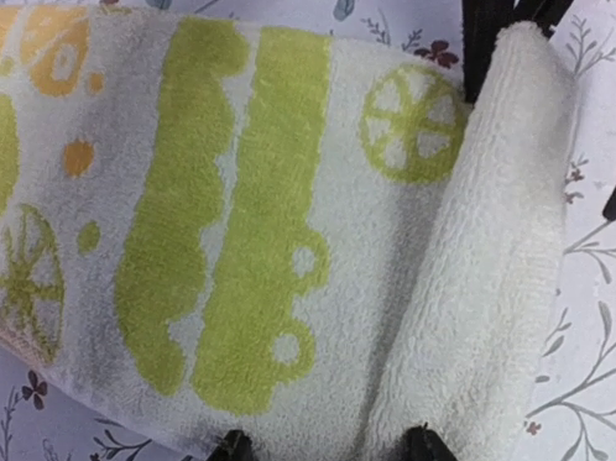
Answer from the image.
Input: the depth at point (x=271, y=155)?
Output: Roughly 0.107 m.
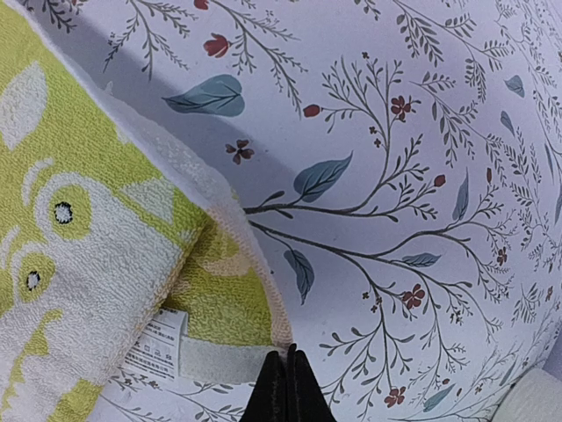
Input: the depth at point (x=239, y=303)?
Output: Roughly 0.118 m.
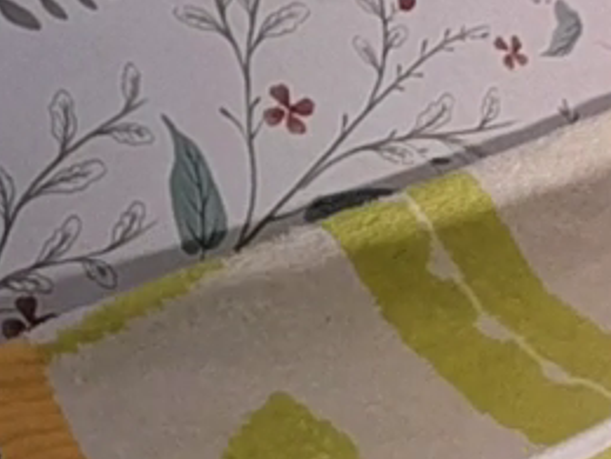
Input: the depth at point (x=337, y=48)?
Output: Roughly 0.222 m.
